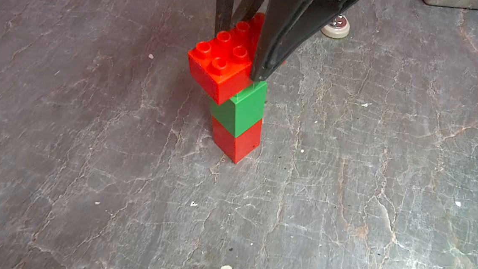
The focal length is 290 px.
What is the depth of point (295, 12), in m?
0.152
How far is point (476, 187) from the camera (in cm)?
27.1
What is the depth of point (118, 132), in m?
0.276
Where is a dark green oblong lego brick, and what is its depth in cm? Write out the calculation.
Location: (238, 113)
Opposite edges: (218, 121), (264, 102)
Size in pixels = sqrt((264 - 218)**2 + (121 - 102)**2) = 50 px
Real size ~ 4.0 cm
Depth = focal length * real size / size in pixels = 290 * 4.0 / 50 = 23.2 cm
